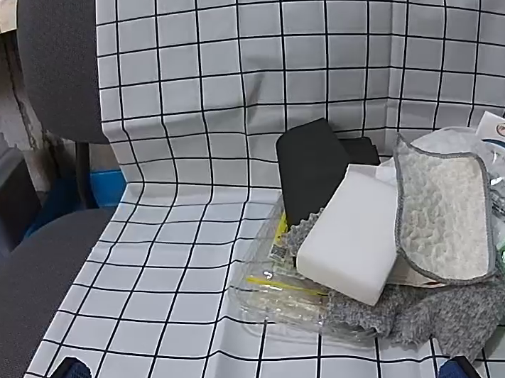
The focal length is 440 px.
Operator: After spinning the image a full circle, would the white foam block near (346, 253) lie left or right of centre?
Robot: Right
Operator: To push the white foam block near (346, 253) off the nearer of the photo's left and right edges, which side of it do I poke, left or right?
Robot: Left
